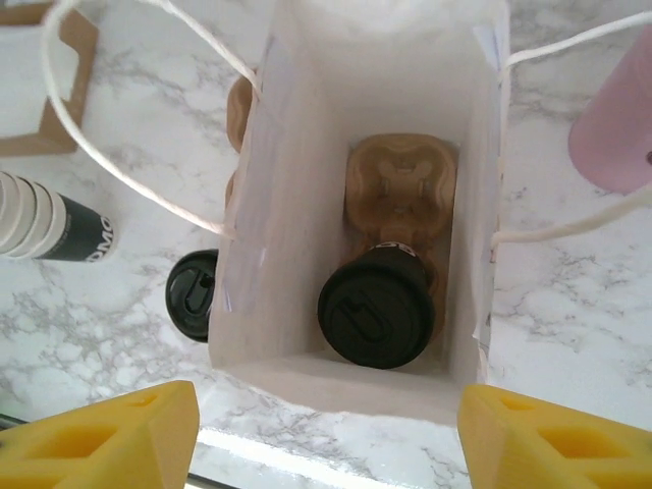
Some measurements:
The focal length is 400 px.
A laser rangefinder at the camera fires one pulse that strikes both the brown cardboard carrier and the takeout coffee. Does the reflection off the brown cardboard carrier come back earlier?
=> no
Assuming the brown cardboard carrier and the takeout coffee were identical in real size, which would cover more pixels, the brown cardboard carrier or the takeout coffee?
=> the takeout coffee
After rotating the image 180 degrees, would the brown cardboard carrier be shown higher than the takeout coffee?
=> no
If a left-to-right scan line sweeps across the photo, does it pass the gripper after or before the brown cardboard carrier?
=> before
